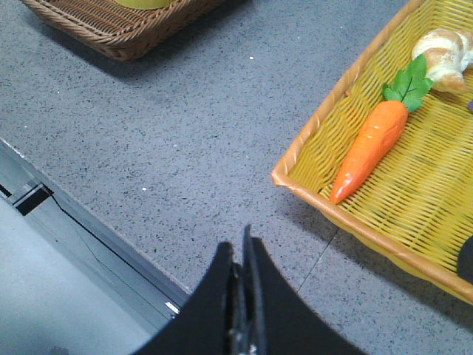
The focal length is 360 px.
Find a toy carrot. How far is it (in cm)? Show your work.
Pixel: (381, 129)
Endpoints: (366, 120), (396, 141)
Size in the image = sqrt((396 - 366)^2 + (141 - 120)^2) = 37 px
Real size: about 3.7 cm
Depth = focal length * real size / size in the image = 360 * 3.7 / 37 = 36.0 cm
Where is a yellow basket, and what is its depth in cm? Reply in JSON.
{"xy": [411, 211], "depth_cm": 35.5}
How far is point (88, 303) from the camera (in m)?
1.015
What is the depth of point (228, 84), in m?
0.463
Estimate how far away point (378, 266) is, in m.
0.328
